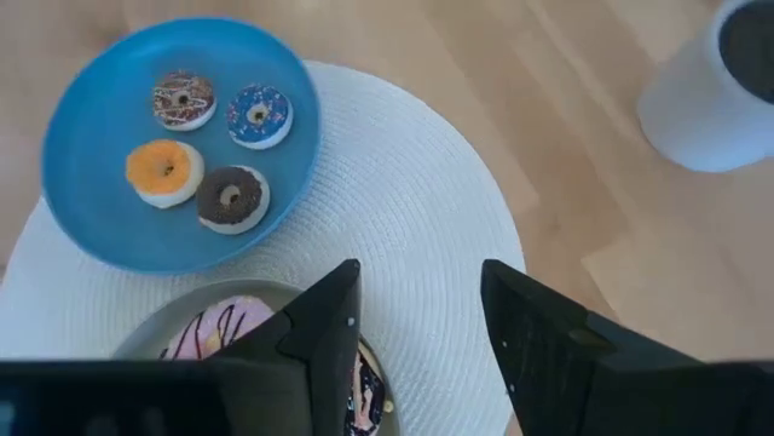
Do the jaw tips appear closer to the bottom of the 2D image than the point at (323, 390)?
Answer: No.
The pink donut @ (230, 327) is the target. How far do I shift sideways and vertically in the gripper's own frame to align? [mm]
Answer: 101 mm to the left, 81 mm down.
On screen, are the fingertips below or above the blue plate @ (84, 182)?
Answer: Below.
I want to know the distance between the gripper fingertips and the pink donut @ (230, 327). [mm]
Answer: 158 mm.
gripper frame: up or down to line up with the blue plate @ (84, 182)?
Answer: Down.
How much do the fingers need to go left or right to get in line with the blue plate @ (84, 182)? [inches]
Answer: 9.5 in to the left.
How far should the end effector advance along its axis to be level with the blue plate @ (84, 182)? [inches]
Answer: 7.3 in.
